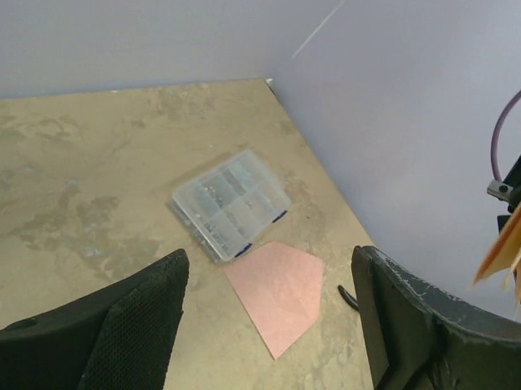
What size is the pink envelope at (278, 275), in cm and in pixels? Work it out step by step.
Real size ≈ 16.4 cm
Opposite edges: (261, 246), (308, 327)
Size in pixels = √((308 − 261)² + (327 − 246)²) = 94 px
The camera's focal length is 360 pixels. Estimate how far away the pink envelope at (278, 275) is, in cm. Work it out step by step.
Depth = focal length × real size / size in pixels = 360 × 16.4 / 94 = 62.8 cm
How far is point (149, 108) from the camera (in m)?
0.629
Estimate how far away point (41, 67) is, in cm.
47.5
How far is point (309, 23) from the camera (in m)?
0.816
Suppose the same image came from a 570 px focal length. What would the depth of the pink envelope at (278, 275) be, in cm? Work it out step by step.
Depth = focal length × real size / size in pixels = 570 × 16.4 / 94 = 99.4 cm
